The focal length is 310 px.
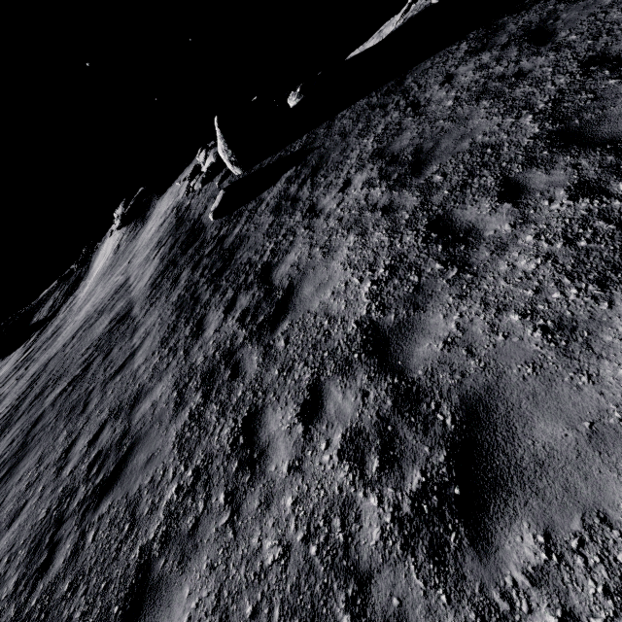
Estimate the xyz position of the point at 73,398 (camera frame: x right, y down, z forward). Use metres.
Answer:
(-7.19, 2.66, 9.41)

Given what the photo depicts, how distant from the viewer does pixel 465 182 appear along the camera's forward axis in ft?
17.0

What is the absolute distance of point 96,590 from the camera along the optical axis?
4.00 meters

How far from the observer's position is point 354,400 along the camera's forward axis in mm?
3680

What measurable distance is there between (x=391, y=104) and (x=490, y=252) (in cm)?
777

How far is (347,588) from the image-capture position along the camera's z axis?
98.5 inches

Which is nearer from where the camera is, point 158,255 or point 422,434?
point 422,434

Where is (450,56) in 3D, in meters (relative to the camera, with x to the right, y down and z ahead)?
(4.07, -7.42, 9.08)

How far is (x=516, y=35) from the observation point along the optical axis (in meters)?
7.53

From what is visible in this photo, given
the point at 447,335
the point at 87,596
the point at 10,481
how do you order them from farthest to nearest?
the point at 10,481, the point at 87,596, the point at 447,335

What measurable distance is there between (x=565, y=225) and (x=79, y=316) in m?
21.2

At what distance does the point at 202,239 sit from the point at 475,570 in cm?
1229

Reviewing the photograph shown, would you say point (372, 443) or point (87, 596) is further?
point (87, 596)

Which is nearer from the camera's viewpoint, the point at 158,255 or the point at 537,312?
the point at 537,312

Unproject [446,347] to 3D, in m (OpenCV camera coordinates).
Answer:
(1.50, 0.40, 3.44)

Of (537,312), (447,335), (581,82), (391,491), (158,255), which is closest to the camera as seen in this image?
(391,491)

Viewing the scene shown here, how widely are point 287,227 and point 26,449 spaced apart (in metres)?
9.68

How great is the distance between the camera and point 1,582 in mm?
5297

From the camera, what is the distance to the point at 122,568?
13.1 feet

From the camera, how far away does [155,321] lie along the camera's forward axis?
9.71 meters

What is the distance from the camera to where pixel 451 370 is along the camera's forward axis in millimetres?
3229

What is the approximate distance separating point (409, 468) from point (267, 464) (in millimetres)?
1766

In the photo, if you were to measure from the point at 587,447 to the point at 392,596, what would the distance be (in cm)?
180
